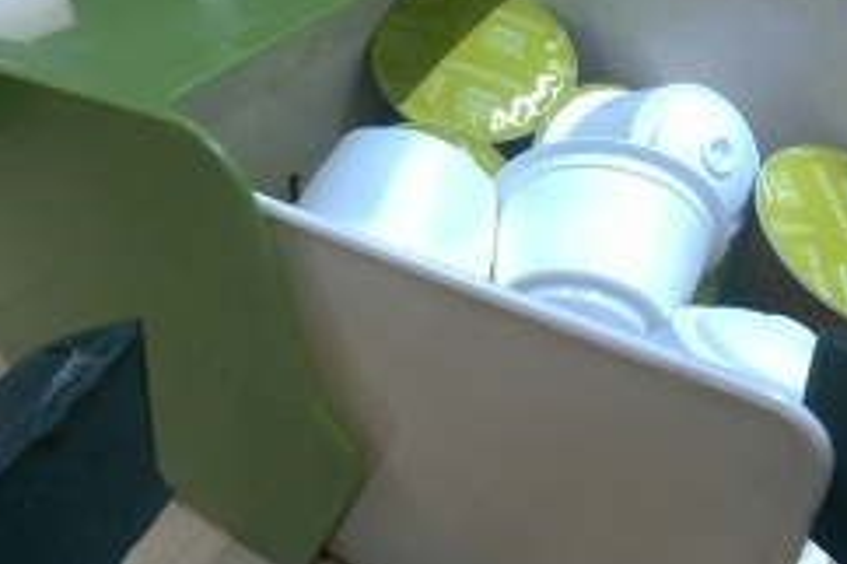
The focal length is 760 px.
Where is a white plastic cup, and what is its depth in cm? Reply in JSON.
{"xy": [400, 187], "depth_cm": 15.7}
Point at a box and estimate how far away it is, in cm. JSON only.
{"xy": [106, 75], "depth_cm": 12.3}
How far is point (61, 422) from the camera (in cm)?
7.5
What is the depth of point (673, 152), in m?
0.161
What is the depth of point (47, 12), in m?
0.157
